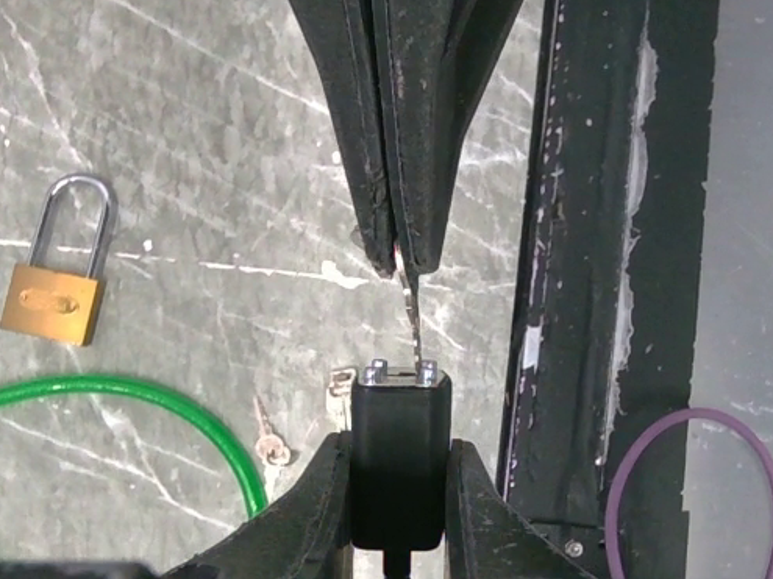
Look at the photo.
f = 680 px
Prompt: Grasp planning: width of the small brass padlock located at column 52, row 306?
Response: About 5.2 centimeters.

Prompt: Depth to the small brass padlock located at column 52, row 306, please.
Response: About 44.3 centimeters.

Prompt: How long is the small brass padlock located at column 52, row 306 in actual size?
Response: About 11.6 centimeters.

